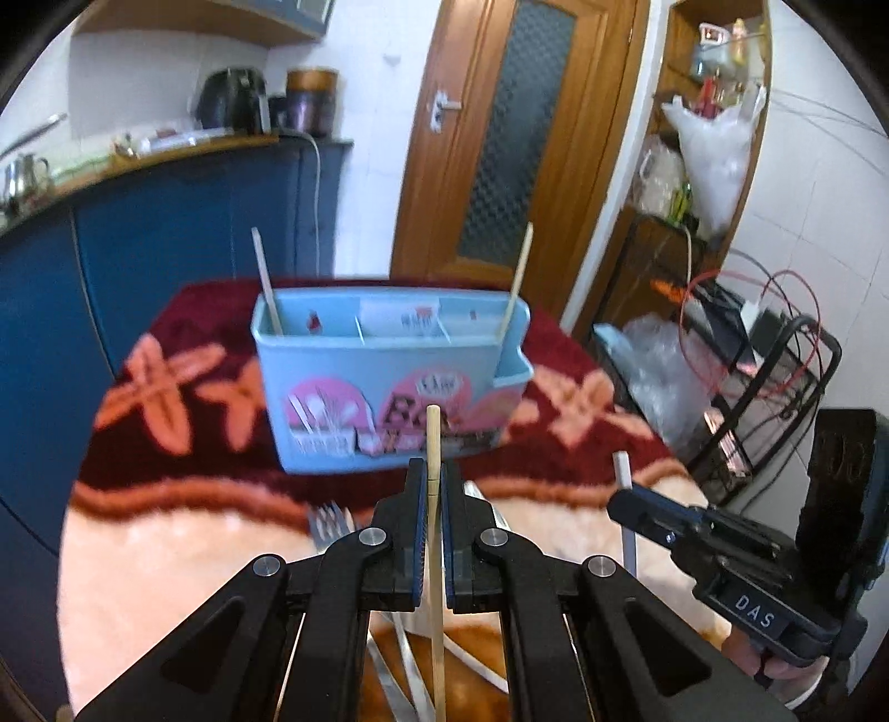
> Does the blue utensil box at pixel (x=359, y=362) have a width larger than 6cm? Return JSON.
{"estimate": true}
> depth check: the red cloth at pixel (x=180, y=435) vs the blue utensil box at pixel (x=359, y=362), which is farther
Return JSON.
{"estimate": "red cloth"}
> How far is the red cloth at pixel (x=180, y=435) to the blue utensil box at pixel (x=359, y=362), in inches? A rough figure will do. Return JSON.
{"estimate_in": 7}
